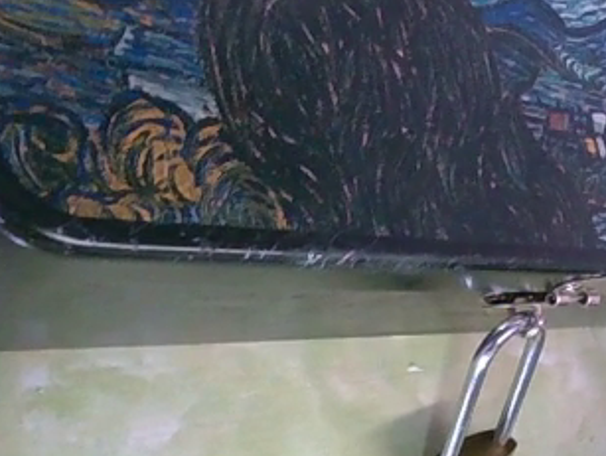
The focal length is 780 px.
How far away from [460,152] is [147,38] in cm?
5.7

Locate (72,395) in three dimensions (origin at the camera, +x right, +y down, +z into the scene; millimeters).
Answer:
(-50, 37, 176)

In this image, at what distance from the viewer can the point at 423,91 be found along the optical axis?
0.450ft

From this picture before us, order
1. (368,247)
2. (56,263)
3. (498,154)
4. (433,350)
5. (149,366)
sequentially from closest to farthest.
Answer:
(56,263)
(368,247)
(498,154)
(149,366)
(433,350)

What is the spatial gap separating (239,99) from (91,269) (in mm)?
32

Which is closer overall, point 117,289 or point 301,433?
point 117,289

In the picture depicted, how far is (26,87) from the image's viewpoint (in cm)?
10.0

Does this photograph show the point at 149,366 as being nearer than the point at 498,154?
No

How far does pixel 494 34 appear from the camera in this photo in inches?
6.00

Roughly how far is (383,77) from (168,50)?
0.038 meters

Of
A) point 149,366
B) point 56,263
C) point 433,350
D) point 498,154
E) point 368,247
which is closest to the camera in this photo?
point 56,263

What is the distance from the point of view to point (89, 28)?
0.107 m

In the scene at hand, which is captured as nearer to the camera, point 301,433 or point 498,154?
point 498,154

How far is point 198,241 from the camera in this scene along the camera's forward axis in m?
0.106

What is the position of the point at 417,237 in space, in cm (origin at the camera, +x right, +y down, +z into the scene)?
(1.9, 0.2, 12.7)

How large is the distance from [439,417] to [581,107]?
10.6cm

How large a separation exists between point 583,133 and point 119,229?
0.336ft

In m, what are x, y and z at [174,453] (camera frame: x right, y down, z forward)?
(-0.029, 0.053, 0.183)

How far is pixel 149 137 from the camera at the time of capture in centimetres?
10.7

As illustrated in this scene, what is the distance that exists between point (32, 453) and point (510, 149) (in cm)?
11.6

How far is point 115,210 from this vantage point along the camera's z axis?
10.1 cm

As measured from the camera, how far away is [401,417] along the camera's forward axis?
0.219 metres

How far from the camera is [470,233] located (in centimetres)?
13.4
